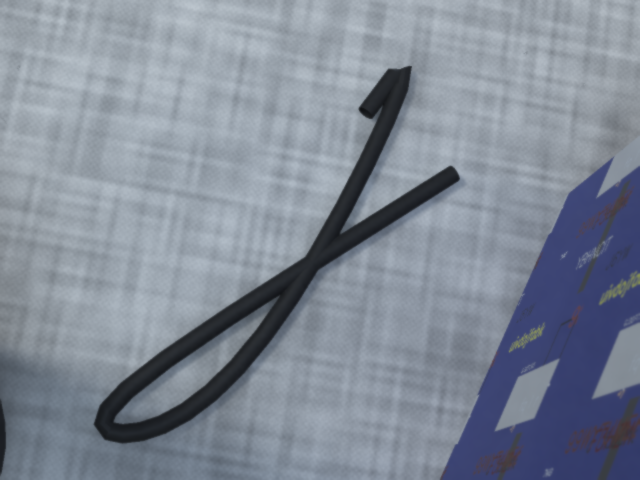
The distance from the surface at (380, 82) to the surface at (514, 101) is 51 millimetres.
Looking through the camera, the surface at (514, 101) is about 461 millimetres away.
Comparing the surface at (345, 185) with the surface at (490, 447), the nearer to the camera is the surface at (490, 447).
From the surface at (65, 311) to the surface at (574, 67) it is 205 millimetres.
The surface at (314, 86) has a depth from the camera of 451 millimetres.
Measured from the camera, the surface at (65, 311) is 419 millimetres away.
